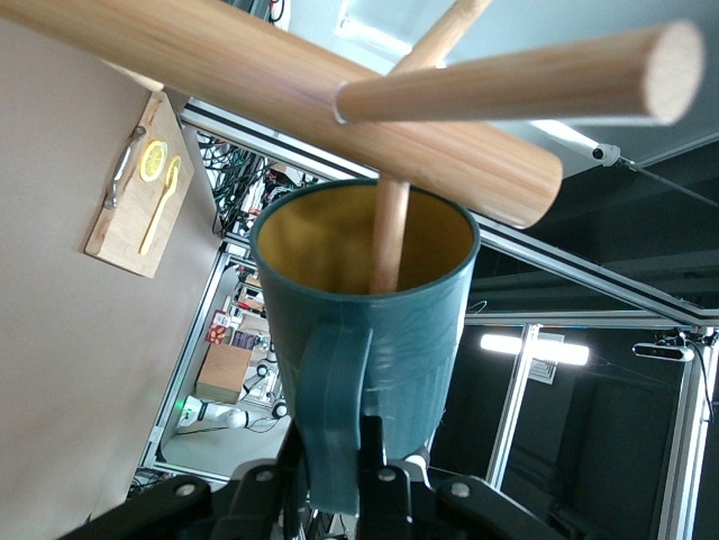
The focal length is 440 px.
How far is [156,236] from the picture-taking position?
30.96 inches

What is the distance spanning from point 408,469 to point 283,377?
0.052 meters

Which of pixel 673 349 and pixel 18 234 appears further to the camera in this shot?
pixel 673 349

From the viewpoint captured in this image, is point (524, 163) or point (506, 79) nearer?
point (506, 79)

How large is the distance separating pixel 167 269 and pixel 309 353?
1.051 m

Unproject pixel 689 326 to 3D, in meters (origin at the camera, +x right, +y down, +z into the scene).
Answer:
(0.633, 0.101, 0.837)

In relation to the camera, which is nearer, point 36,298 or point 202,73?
point 202,73

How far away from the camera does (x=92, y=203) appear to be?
20.61 inches

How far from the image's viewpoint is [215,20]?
105 millimetres

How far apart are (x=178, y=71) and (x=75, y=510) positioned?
3.925 feet

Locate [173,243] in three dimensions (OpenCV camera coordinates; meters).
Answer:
(-0.445, -0.073, 1.018)

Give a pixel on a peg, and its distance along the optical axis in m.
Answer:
(392, 230), 0.136 m

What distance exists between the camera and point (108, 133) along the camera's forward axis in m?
0.502

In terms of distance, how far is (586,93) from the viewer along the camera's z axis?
60mm

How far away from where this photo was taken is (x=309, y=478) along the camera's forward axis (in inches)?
5.22

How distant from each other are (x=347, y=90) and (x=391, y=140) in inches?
0.68

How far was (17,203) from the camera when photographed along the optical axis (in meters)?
0.376

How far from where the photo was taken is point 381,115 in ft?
0.331
